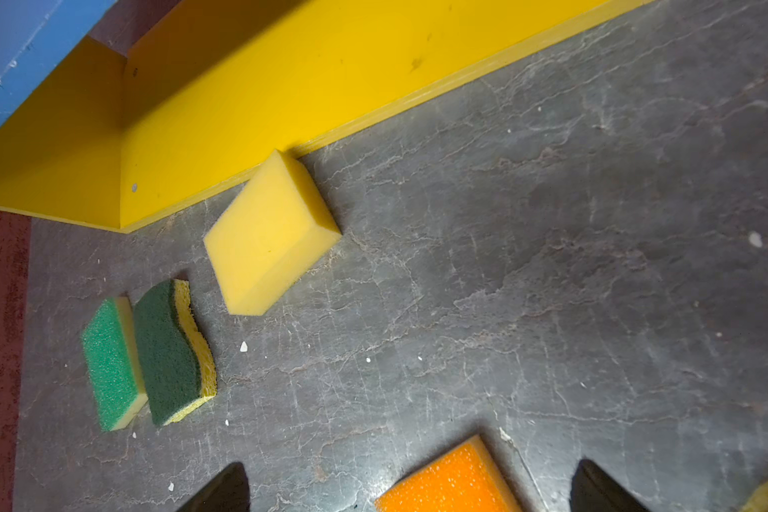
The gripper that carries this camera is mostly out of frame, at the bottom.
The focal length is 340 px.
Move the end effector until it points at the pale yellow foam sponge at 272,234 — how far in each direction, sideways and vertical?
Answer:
3.7 inches to the left, then 0.7 inches up
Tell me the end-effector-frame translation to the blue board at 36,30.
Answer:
6.5 inches to the left, then 4.7 inches up, then 4.6 inches forward
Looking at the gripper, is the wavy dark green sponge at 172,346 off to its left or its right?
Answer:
Left
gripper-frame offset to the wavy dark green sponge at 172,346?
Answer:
8.0 inches to the left, then 3.2 inches down, then 7.1 inches forward
